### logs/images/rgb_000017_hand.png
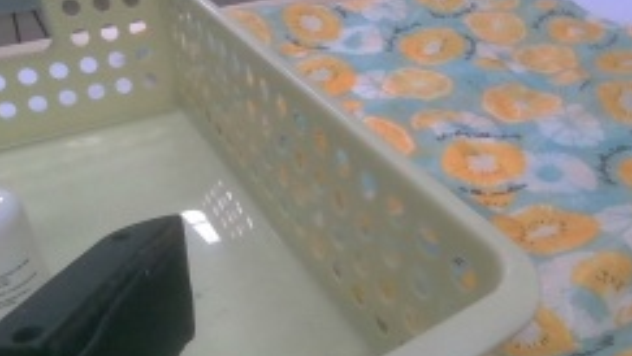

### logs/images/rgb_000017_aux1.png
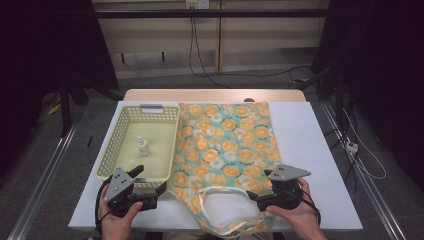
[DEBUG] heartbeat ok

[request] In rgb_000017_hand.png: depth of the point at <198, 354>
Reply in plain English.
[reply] Roughly 8.1 inches from the viewpoint.
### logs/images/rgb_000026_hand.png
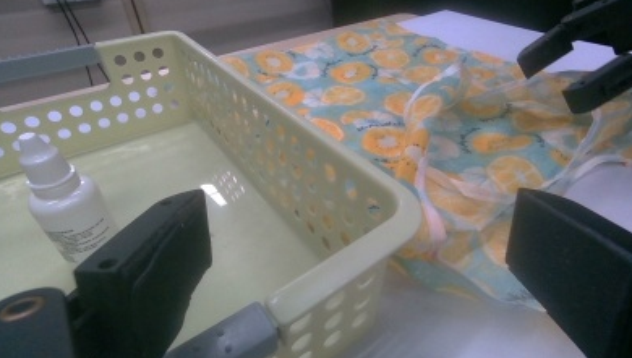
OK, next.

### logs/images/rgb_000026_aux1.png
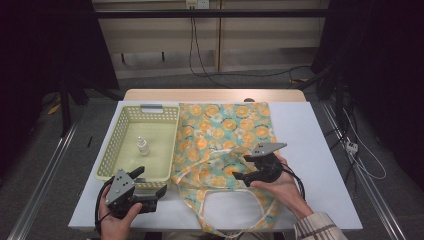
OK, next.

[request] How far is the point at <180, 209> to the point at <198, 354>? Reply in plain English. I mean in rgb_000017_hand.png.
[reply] Looks like 3.5 inches.
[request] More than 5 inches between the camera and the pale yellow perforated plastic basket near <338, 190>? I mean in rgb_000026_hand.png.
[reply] Yes
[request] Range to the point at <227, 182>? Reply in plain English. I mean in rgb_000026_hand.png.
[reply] Estimated at 10.5 inches.
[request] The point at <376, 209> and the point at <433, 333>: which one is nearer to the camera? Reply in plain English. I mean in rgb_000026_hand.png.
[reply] The point at <376, 209> is nearer.
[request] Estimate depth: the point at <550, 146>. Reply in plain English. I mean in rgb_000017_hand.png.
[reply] About 12.1 inches.
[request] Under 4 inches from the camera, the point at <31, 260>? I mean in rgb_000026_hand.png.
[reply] No
